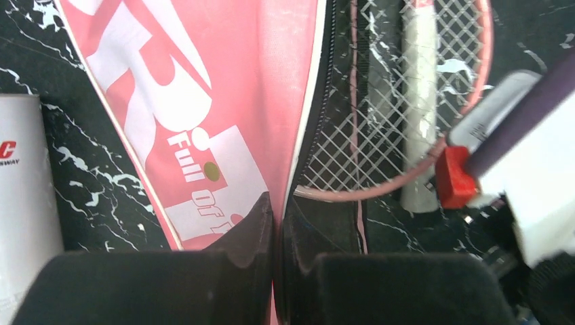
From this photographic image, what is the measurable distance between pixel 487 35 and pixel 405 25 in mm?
73

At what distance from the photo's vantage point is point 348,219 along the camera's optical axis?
0.914 feet

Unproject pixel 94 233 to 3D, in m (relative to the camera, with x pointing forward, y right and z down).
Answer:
(0.272, -0.175, 0.063)

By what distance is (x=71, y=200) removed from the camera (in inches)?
10.39

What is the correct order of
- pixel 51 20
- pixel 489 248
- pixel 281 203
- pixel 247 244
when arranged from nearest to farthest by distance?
pixel 247 244, pixel 281 203, pixel 51 20, pixel 489 248

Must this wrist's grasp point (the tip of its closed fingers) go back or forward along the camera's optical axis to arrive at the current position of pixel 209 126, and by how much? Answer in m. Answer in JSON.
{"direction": "forward", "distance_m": 0.026}

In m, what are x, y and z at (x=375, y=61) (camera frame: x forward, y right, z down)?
(0.248, 0.080, -0.088)

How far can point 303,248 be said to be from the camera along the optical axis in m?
0.080

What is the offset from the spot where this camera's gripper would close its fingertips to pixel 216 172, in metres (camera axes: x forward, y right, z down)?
(0.033, -0.038, -0.013)

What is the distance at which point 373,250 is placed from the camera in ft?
0.941

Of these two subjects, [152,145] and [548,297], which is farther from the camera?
[152,145]

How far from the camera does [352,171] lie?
26.8 cm

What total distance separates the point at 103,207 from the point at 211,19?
202 millimetres

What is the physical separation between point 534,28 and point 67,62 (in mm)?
391

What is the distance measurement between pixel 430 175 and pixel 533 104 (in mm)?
175

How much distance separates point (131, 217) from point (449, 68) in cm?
31.3

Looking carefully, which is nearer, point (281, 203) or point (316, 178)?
point (281, 203)

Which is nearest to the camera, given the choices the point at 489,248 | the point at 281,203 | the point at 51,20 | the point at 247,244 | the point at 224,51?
the point at 247,244

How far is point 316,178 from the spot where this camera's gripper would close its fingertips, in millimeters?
123

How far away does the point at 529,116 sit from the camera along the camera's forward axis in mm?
92

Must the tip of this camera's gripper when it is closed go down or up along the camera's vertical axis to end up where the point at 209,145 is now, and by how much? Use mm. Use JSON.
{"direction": "up", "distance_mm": 30}

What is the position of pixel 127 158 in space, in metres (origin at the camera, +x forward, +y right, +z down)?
(0.257, -0.135, -0.006)

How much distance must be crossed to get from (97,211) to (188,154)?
0.146 meters

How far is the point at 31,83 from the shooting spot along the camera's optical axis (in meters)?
0.240

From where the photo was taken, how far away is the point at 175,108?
0.593 feet

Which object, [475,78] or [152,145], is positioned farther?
[475,78]

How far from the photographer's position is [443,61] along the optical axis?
0.824 ft
